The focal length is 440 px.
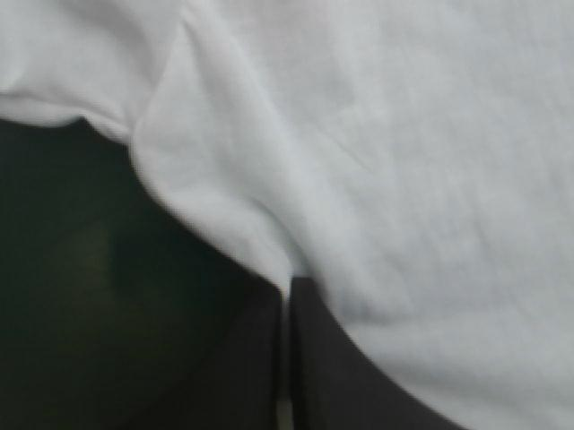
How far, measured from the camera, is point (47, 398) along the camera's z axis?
131mm

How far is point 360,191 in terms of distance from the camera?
4.72 inches

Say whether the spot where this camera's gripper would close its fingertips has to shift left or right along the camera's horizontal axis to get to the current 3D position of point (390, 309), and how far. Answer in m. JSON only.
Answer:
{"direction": "right", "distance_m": 0.028}

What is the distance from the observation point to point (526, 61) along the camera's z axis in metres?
0.12

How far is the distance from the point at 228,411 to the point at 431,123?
0.290ft

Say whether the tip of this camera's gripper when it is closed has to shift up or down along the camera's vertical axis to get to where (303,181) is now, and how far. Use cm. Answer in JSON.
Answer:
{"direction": "up", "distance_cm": 3.5}

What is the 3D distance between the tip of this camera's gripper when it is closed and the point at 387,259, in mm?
30

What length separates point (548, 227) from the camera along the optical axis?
12.1 cm

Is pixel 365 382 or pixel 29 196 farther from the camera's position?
pixel 29 196

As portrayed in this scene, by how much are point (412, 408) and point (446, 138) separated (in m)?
0.08

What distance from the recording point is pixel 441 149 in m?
0.12

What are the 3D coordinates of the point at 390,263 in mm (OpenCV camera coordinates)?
(29, 19, 121)

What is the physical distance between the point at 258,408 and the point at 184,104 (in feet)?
0.26

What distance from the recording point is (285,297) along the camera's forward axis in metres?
0.10

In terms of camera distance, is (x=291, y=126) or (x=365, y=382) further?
(x=291, y=126)

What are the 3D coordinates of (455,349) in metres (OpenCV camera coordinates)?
(0.048, 0.044, 0.125)

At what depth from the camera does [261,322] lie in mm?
91

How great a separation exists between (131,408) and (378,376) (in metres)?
0.09

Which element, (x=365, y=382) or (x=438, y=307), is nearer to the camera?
(x=365, y=382)

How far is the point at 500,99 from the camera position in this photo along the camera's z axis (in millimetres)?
119

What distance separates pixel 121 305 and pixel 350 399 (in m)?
0.08

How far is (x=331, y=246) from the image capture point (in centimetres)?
11.9

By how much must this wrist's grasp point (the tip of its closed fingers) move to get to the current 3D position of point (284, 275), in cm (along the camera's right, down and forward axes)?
(-0.1, -0.9, 0.1)

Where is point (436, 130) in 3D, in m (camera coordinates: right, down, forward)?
(0.041, -0.017, 0.119)
